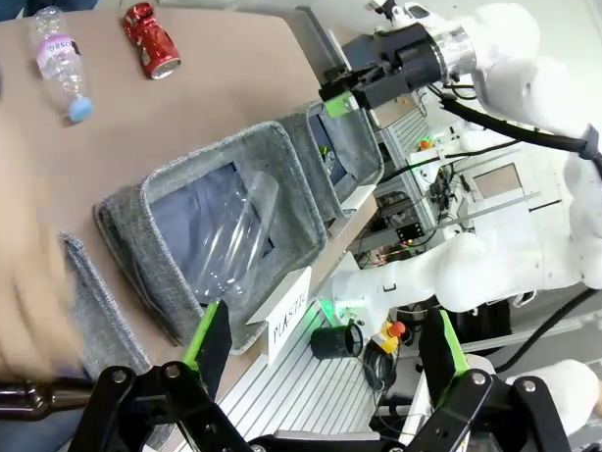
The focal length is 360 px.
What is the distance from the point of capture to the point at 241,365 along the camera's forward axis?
0.523 metres

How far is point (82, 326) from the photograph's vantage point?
0.310 metres

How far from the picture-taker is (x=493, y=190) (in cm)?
220.3

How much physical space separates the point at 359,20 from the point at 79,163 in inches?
124.29

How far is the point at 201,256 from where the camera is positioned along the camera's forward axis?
479mm

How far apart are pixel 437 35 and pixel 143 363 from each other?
1.666ft

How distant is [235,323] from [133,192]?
230mm

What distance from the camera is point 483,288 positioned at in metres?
0.685

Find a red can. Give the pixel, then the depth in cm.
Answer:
(152, 39), 45.7 cm

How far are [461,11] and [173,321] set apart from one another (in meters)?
3.075

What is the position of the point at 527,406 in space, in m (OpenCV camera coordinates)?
(0.062, 0.049, 0.074)

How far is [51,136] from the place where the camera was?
34.8cm

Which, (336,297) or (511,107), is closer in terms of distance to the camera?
(511,107)

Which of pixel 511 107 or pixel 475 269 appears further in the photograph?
pixel 475 269

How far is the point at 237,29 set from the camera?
0.698 metres

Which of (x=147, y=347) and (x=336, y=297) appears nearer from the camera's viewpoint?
(x=147, y=347)

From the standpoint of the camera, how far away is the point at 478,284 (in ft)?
2.262

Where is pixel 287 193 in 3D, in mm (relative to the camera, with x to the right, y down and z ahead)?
(-21, -52, 571)
